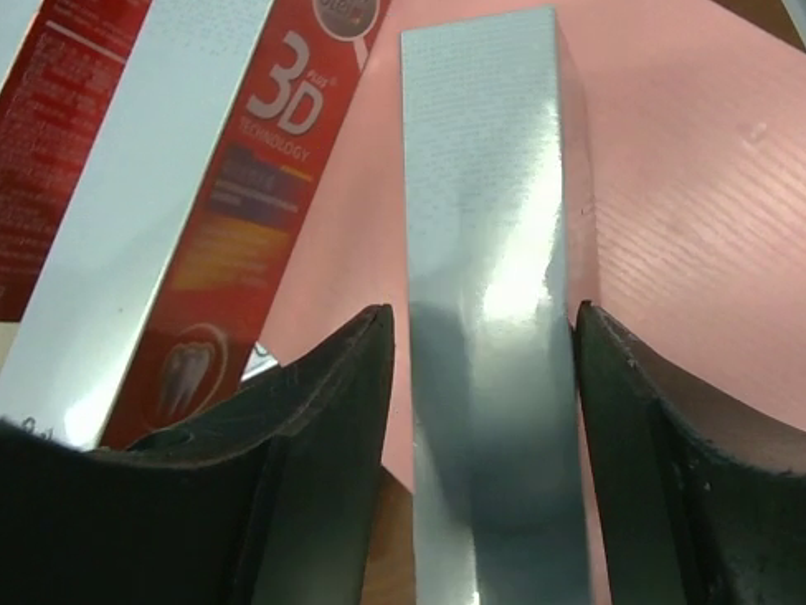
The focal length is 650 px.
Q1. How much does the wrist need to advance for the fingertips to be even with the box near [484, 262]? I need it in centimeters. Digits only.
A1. 0.8

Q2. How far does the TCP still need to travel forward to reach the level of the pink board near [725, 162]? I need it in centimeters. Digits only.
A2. 6.0

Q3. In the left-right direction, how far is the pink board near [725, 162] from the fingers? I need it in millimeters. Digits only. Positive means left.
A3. -72

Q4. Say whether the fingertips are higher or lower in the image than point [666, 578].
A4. higher

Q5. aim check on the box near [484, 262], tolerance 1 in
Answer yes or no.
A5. yes

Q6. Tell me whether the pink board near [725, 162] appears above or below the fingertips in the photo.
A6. above

